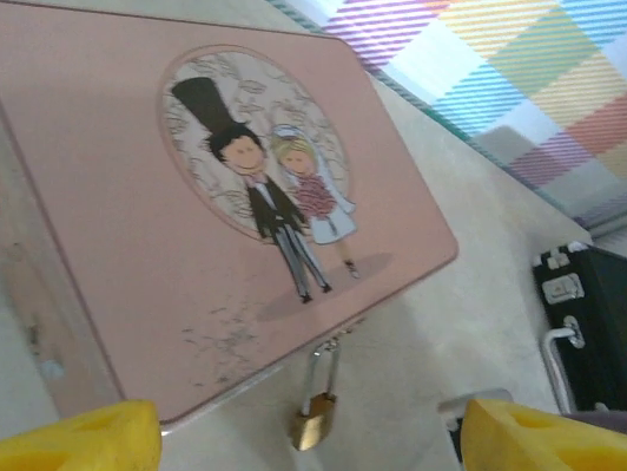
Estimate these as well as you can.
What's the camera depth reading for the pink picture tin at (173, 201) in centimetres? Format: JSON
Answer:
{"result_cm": 19}
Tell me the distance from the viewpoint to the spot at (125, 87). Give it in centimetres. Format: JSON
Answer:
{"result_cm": 20}
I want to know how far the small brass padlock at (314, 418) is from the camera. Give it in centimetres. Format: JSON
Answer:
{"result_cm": 26}
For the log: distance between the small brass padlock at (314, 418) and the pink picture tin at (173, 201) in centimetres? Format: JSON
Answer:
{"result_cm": 15}
